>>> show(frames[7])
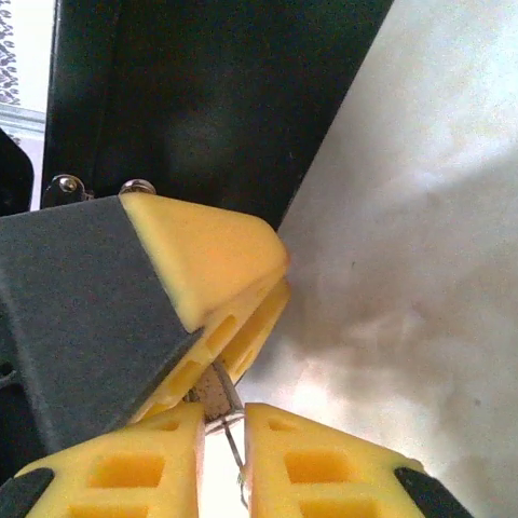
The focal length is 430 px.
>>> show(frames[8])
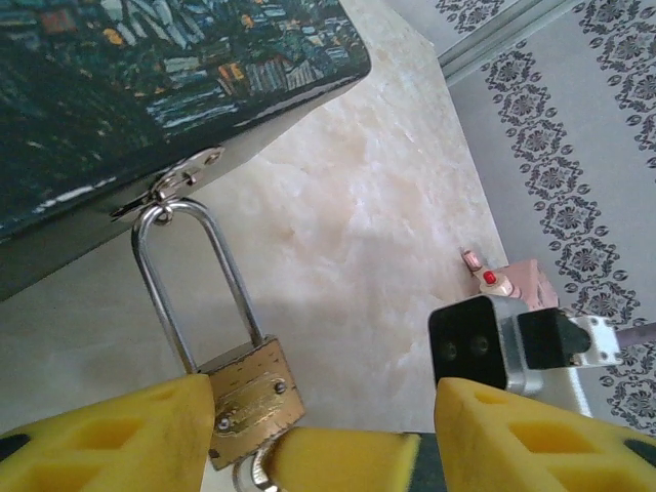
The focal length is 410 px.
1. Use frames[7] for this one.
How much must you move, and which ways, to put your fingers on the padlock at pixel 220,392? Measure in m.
left 0.001 metres; up 0.002 metres; forward 0.008 metres
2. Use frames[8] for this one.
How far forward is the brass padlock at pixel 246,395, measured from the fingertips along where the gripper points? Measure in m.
0.017 metres
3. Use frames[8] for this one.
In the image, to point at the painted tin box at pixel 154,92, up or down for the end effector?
up
